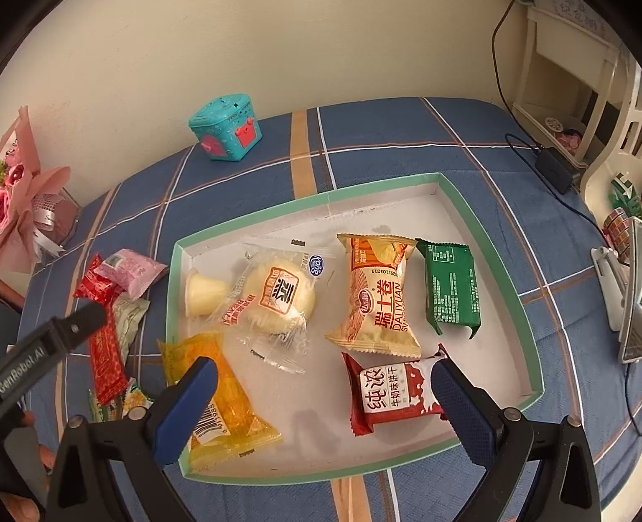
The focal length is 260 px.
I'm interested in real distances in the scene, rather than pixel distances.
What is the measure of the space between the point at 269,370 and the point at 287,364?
0.027 meters

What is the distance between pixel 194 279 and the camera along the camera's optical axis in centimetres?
19.9

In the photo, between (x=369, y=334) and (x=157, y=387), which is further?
(x=157, y=387)

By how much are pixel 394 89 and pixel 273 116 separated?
0.229m

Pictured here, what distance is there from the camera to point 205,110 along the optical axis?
11.47 inches

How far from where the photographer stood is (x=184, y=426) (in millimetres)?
66

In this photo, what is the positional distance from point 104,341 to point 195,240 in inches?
6.17

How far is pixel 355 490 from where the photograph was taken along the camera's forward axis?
0.131 metres

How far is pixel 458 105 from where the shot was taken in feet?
1.199

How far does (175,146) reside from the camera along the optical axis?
0.420m

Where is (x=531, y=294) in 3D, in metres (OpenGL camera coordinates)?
(0.201, -0.027, -0.183)

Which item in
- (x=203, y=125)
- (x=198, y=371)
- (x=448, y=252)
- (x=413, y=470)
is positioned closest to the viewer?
(x=198, y=371)

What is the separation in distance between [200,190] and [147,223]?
0.314ft

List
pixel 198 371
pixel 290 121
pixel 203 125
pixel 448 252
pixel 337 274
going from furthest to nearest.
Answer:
pixel 290 121, pixel 203 125, pixel 337 274, pixel 448 252, pixel 198 371

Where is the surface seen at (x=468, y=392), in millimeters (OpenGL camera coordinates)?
(52, -45, -70)

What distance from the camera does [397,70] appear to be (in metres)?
0.358

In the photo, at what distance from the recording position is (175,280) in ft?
0.731

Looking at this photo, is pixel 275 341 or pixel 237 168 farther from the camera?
pixel 237 168

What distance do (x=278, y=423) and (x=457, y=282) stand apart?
0.572 feet

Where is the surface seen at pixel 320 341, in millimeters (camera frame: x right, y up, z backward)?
(0, -64, -195)

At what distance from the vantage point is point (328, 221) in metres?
0.254

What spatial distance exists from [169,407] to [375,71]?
1.675 feet

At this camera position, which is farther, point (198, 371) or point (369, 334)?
point (369, 334)
